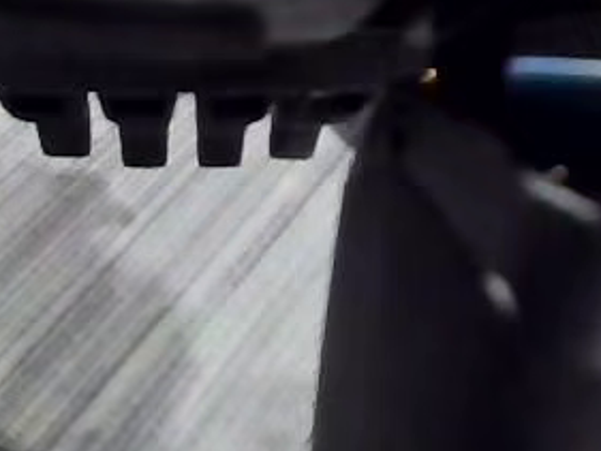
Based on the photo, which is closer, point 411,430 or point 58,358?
point 411,430

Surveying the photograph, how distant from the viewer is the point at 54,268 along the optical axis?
1.967 ft

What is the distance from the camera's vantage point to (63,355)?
1.936 feet

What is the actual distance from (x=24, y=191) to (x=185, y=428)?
0.284m

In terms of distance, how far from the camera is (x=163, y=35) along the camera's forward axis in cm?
6.0

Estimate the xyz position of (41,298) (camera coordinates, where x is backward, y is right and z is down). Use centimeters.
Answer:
(-59.0, -24.9, 7.2)

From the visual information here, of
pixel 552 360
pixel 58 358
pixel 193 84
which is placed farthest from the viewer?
pixel 58 358

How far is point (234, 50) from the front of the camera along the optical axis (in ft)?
0.214

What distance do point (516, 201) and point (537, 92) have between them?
0.43 inches

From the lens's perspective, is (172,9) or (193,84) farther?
(193,84)

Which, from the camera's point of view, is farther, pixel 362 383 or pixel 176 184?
pixel 176 184

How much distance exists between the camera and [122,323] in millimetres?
620

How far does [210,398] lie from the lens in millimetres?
647

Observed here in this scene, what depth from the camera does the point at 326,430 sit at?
0.068 meters

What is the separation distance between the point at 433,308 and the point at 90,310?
1.966 ft

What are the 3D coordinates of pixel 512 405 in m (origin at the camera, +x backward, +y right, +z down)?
(-0.049, 0.015, 0.013)

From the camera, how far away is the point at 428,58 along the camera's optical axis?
66 millimetres

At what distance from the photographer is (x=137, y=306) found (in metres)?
0.629

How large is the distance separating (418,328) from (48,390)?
1.962 ft

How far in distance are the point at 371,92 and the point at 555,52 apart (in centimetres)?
2.5

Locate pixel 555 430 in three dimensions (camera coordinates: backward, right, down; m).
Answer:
(-0.048, 0.017, 0.014)

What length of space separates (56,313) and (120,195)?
0.135m

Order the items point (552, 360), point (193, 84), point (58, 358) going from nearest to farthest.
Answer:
point (552, 360), point (193, 84), point (58, 358)
